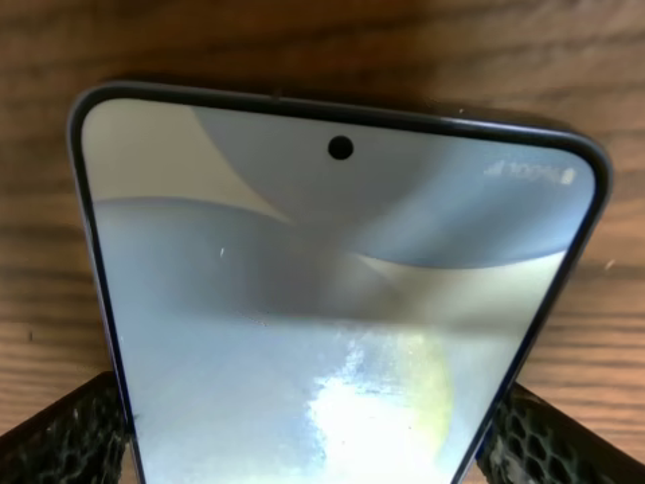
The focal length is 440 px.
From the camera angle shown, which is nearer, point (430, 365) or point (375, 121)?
point (375, 121)

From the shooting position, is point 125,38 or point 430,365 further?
point 430,365

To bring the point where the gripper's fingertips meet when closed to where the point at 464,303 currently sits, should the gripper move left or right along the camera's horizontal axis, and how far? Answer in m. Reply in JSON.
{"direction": "right", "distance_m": 0.028}

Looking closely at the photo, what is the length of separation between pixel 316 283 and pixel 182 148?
0.030 metres

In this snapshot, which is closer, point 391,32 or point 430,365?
point 391,32

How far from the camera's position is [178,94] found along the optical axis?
0.200ft

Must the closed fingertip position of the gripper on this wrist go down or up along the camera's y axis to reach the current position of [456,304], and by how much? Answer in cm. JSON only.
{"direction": "up", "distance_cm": 2.3}

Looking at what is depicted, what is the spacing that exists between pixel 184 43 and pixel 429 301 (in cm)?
5.5

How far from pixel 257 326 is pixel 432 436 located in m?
0.047

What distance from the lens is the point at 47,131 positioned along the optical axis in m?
0.066

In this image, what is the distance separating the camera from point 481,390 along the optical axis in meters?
0.087

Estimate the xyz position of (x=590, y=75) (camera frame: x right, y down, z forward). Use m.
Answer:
(0.037, -0.023, 0.061)

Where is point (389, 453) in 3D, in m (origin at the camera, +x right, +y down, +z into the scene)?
(0.015, 0.047, 0.097)

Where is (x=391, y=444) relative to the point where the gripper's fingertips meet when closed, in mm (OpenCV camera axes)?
(18, 10, 0)

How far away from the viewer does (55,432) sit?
6.8 centimetres

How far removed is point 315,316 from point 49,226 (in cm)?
5.0

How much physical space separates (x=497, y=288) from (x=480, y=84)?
1.33 inches

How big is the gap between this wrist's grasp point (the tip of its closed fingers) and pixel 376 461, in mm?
22

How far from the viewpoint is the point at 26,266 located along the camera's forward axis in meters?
0.081

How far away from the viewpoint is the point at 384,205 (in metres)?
0.067

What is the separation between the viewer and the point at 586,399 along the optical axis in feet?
0.319

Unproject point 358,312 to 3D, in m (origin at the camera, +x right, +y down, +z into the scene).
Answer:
(0.006, 0.012, 0.077)

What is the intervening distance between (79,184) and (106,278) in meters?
0.017

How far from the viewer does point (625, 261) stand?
0.077 metres

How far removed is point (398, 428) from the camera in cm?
9.3
